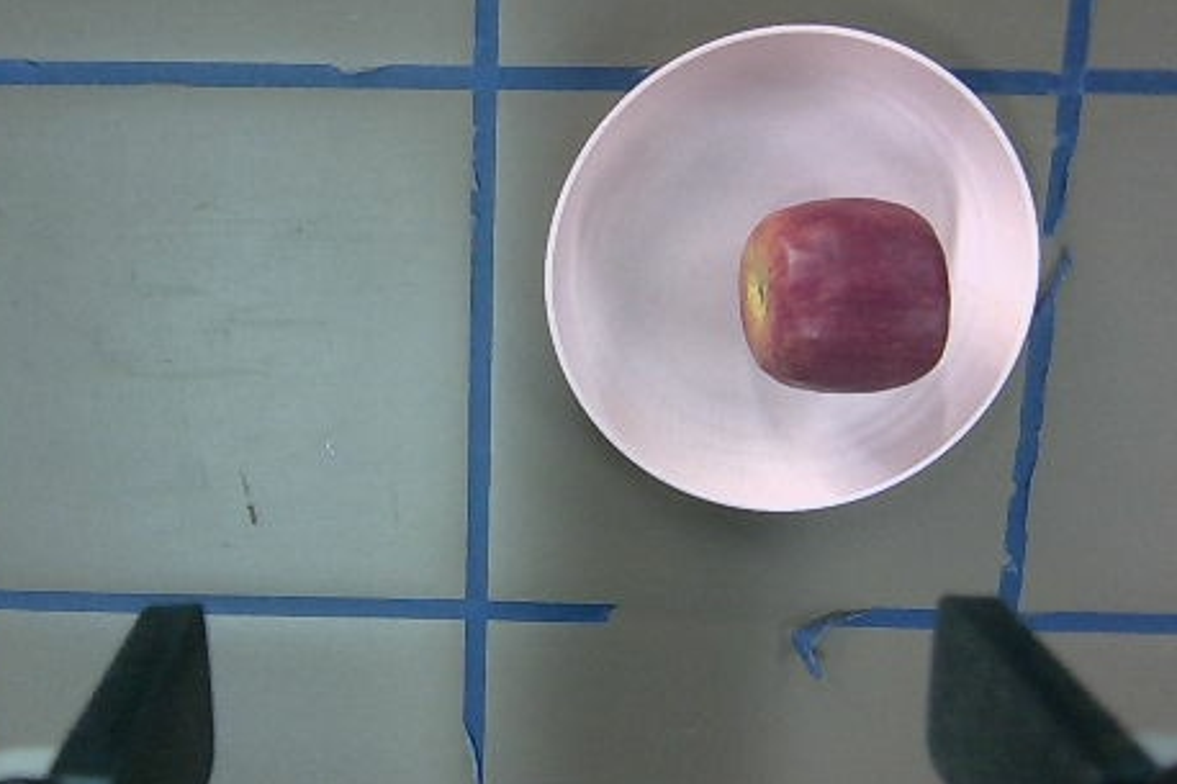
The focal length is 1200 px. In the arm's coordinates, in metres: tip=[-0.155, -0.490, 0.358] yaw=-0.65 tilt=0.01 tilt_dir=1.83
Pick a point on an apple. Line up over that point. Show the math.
Apple: pixel (846, 284)
Going straight down, the gripper lands at: (534, 262)
Gap right in the picture ≈ 0.111 m
Gap up in the picture ≈ 0.001 m
Picture right, in the arm's axes = (cos(yaw), sin(yaw)) = (cos(-0.65), sin(-0.65)) = (0.796, -0.605)
Picture up, in the arm's axes = (-sin(yaw), cos(yaw)) = (0.605, 0.796)
Move = gap right × picture right + gap up × picture up = 0.111 × (0.796, -0.605) + 0.001 × (0.605, 0.796) = (0.089, -0.066) m
Target = tip + move = (-0.155, -0.490) + (0.089, -0.066) = (-0.066, -0.556) m
Distance to move = √(0.089² + (-0.066)²) = 0.111 m
Already lined up (within 0.02 m)? 0.111 ≥ 0.02, so no
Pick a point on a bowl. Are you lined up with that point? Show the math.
Bowl: pixel (759, 122)
Going straight down, the gripper lands at: (534, 262)
Gap right in the picture ≈ 0.092 m
Gap up in the picture ≈ 0.057 m
Picture right, in the arm's axes = (cos(yaw), sin(yaw)) = (cos(-0.65), sin(-0.65)) = (0.796, -0.605)
Picture up, in the arm's axes = (-sin(yaw), cos(yaw)) = (0.605, 0.796)
Move = gap right × picture right + gap up × picture up = 0.092 × (0.796, -0.605) + 0.057 × (0.605, 0.796) = (0.108, -0.010) m
Target = tip + move = (-0.155, -0.490) + (0.108, -0.010) = (-0.047, -0.500) m
Distance to move = √(0.108² + (-0.010)²) = 0.108 m
Lined up (within 0.02 m)? 0.108 ≥ 0.02, so no
